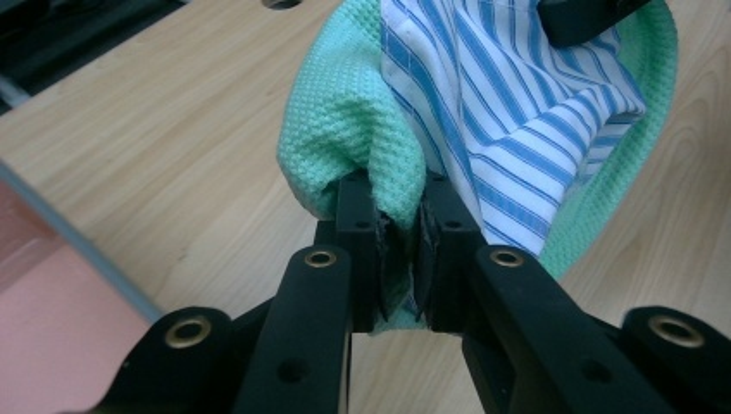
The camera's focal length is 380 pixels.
what's the gap in depth from the green cloth at (362, 147) to the striped cloth at (518, 111)
[cm] Round it. Reply in plain English.
Answer: The striped cloth at (518, 111) sits 2 cm further back.
I'd like to know the distance between the striped cloth at (518, 111) and the spot at pixel (214, 47). [cm] Round it. Reply in plain English.
Answer: I get 35 cm.
Can you tell how far the spot at pixel (642, 278) is from the camera? [cm] Round it. Reply in plain English.
Answer: About 23 cm.
If you stretched a string from the spot at pixel (357, 61) straight to the spot at pixel (535, 276), how long would it be? [cm] Round it. Reply in plain English.
Answer: That's roughly 6 cm.
Estimate the distance that separates the green cloth at (362, 147) and the spot at pixel (642, 278). [cm] Round it. Reply in plain English.
Answer: ~22 cm
The spot at pixel (214, 47) — depth? [cm] Round it. Reply in plain English.
Answer: Somewhere near 37 cm.
Which is farther out, the spot at pixel (357, 61) or the spot at pixel (57, 163)? Reply in plain English.
Answer: Farther: the spot at pixel (57, 163)
Can you tell how far the spot at pixel (190, 178) is from the camera? [cm] Round it. Reply in plain English.
Answer: I'd estimate 28 cm.
